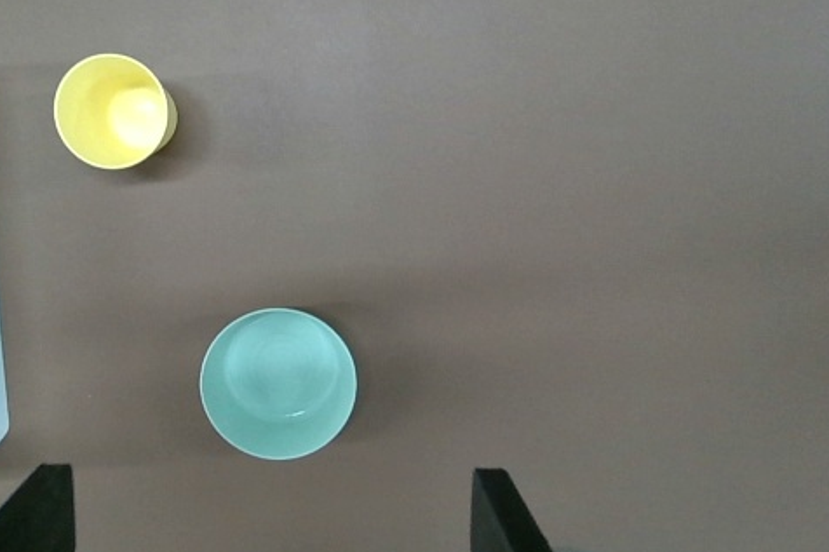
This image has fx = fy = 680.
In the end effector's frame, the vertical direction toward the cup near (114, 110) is up.
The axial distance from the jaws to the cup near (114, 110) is 37 centimetres.
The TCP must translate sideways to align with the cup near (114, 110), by 15 centimetres left.
